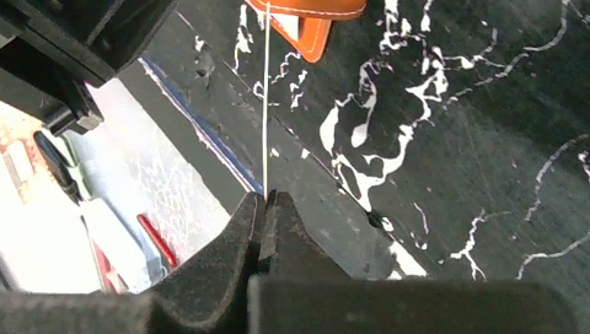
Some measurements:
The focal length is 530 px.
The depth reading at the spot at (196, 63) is 31.2 centimeters.
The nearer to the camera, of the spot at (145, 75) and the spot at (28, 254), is the spot at (145, 75).
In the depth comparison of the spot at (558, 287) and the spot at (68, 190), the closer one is the spot at (558, 287).
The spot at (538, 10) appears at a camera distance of 13.6 centimeters.
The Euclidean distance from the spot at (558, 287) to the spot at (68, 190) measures 71.9 centimeters.
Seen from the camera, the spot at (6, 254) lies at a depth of 221.5 centimeters.
